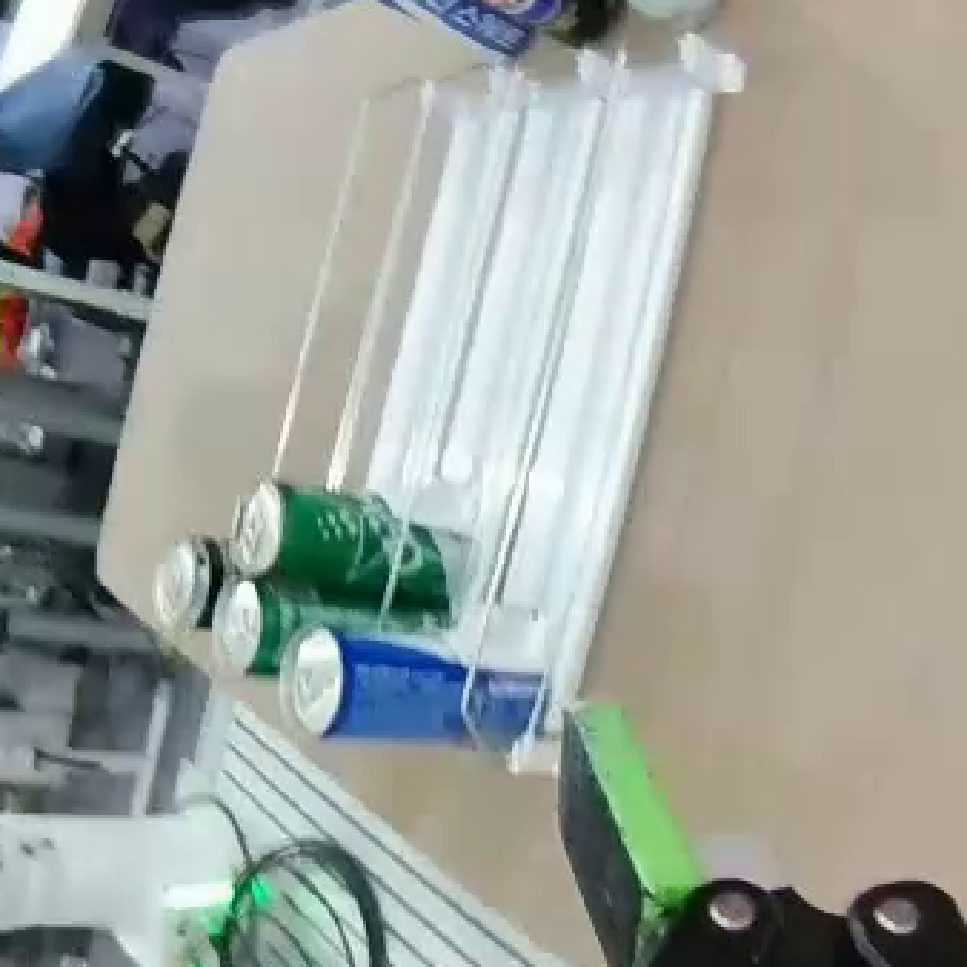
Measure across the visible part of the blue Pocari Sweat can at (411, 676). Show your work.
True size ~ 4.8 cm
Edges: (405, 739), (415, 639)
Size in the image = sqrt((415 - 405)**2 + (739 - 639)**2) = 100 px
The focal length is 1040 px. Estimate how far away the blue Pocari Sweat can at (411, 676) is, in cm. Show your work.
Distance from the camera = focal length * true size / size in the image = 1040 * 4.8 / 100 = 49.9 cm
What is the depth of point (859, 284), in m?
0.421
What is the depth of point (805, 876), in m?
0.391
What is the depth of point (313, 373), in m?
0.792
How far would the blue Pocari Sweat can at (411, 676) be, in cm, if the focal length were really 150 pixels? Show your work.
Distance from the camera = focal length * true size / size in the image = 150 * 4.8 / 100 = 7.2 cm
